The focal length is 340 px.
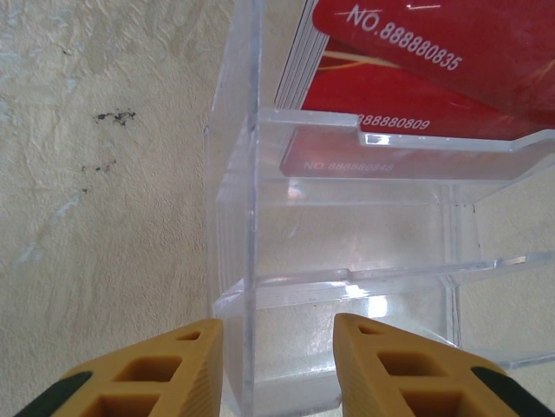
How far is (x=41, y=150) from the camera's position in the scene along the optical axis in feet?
0.336

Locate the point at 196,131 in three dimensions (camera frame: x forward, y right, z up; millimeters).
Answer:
(117, -27, 26)

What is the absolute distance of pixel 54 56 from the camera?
0.104m

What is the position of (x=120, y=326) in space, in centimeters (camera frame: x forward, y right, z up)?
(10.8, -4.9, -3.9)

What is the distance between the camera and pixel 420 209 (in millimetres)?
143

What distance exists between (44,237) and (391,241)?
0.407 ft

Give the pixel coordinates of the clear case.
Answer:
(347, 235)

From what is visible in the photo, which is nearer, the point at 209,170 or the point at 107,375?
the point at 107,375

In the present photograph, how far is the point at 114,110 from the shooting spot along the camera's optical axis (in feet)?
0.357

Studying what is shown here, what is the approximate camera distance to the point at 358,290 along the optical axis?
133 millimetres

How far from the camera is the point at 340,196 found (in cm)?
13.2

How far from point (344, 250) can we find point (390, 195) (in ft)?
0.100

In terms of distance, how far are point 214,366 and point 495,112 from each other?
0.301 ft

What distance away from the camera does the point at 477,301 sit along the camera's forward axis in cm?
15.2

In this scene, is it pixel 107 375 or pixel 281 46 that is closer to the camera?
pixel 107 375

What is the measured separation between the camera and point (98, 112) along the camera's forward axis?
107 millimetres

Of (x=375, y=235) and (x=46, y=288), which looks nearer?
(x=46, y=288)

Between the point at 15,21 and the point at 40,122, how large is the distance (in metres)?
0.031
